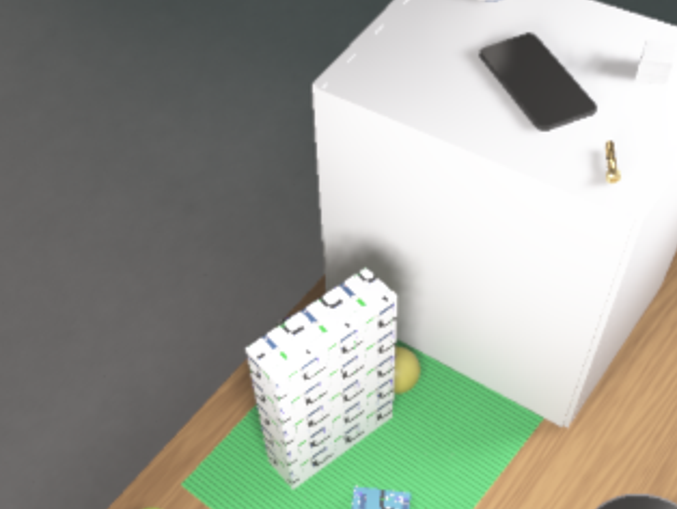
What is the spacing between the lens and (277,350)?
3.654 feet

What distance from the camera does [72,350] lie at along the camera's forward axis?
7.878 ft

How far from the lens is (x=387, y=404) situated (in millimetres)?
1352

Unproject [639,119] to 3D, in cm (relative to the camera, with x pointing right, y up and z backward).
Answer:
(33.0, 14.7, -112.1)

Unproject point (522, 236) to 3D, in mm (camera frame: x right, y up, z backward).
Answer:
(213, 19, -1147)

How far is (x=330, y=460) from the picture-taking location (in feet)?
4.42

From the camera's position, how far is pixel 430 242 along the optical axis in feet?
4.14

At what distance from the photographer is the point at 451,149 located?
3.658ft

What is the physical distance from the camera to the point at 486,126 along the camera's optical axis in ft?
3.69

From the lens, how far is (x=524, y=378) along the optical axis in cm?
135.1

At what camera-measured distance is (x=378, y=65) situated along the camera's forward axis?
1198mm
